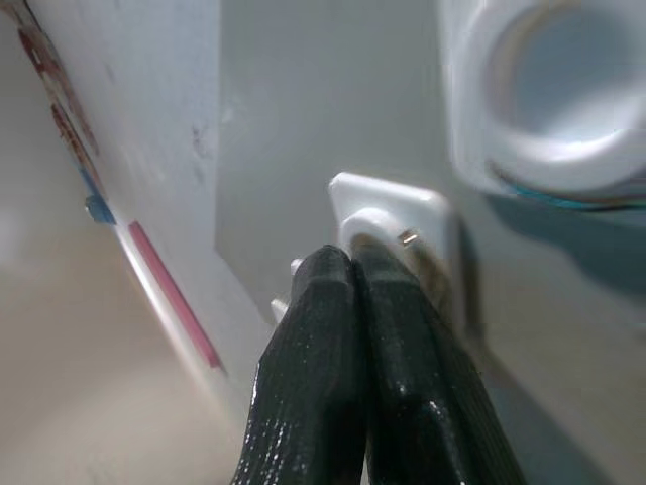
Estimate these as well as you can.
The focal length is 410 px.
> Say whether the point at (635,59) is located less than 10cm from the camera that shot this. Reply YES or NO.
YES
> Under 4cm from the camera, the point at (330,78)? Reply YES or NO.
NO
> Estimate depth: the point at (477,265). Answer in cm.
8.7
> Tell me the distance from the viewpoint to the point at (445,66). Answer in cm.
7.3
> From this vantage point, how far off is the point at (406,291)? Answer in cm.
7.8
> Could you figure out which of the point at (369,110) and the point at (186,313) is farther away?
point at (186,313)
